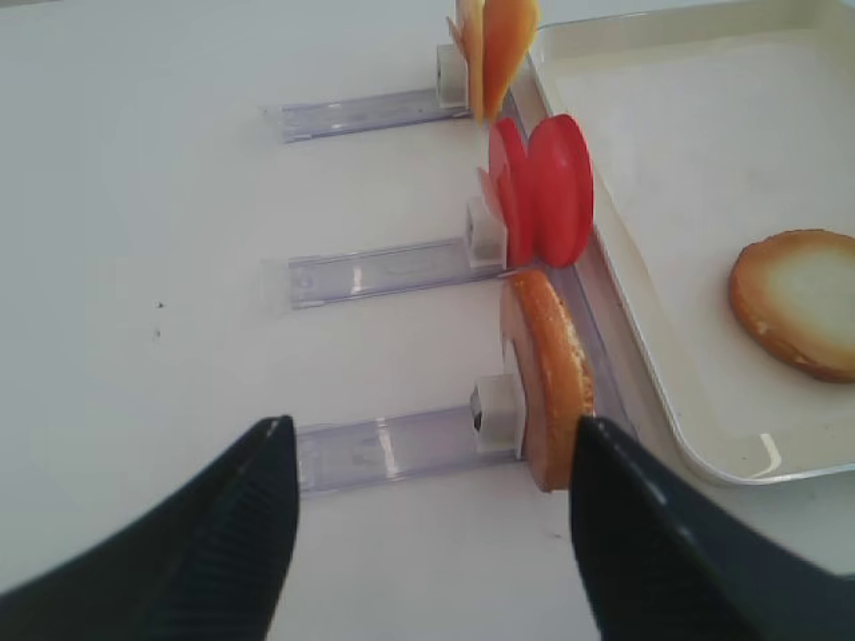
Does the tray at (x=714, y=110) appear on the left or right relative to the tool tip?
Right.
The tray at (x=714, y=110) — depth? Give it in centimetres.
Roughly 47.0 cm.
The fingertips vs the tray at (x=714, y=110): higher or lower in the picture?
Lower.
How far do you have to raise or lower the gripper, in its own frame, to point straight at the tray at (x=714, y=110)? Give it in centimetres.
1.9 cm up.
